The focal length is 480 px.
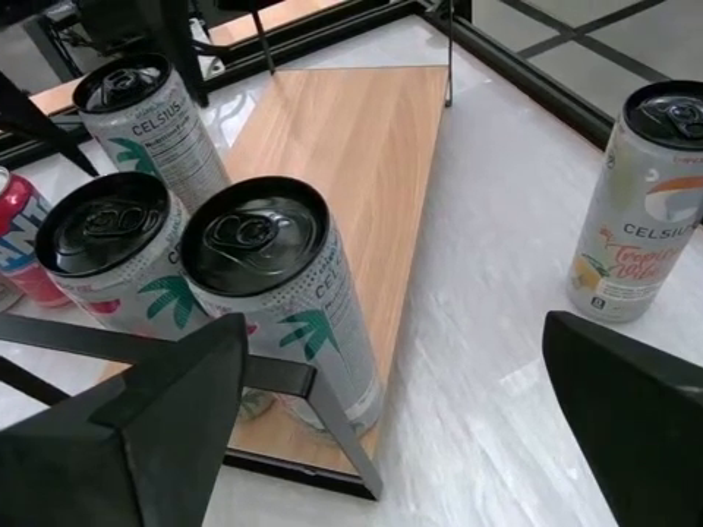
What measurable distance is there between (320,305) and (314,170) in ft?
0.890

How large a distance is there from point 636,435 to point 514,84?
525 millimetres

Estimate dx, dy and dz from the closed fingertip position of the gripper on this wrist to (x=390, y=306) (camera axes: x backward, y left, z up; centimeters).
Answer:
(-20.9, -1.6, -1.1)

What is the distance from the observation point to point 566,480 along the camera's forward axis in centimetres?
27.8

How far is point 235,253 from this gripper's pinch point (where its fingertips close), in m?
0.076

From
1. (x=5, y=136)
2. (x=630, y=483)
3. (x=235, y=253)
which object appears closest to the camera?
(x=630, y=483)

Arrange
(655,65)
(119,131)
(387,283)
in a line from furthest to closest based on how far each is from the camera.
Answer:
(655,65)
(387,283)
(119,131)

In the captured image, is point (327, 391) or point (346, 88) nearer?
point (327, 391)

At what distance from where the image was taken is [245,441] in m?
0.280

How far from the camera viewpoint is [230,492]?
306 mm

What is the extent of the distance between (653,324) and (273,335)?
0.954 feet

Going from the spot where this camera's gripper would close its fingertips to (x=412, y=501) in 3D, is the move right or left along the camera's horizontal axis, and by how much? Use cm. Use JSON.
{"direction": "right", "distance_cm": 2.7}

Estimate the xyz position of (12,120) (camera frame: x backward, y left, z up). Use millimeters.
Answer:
(-242, 176, 74)

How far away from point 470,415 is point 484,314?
80 millimetres

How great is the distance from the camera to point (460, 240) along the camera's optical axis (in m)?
0.404

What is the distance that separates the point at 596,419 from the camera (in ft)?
0.280

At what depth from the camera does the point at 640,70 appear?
5.961ft

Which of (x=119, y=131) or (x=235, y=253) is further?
(x=119, y=131)

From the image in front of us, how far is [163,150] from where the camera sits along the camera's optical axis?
259mm

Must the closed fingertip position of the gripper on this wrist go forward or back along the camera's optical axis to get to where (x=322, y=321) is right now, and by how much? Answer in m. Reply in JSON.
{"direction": "forward", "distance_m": 0.062}

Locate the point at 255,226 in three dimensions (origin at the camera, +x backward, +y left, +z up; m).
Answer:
(-0.168, 0.034, 0.013)

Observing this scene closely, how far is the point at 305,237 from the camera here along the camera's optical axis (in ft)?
0.528

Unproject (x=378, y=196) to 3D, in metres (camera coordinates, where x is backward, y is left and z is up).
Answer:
(-0.384, -0.022, 0.054)

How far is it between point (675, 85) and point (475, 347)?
0.652 feet

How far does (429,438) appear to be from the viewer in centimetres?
30.6

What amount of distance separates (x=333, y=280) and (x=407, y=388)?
187mm

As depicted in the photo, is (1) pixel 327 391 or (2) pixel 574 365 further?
(1) pixel 327 391
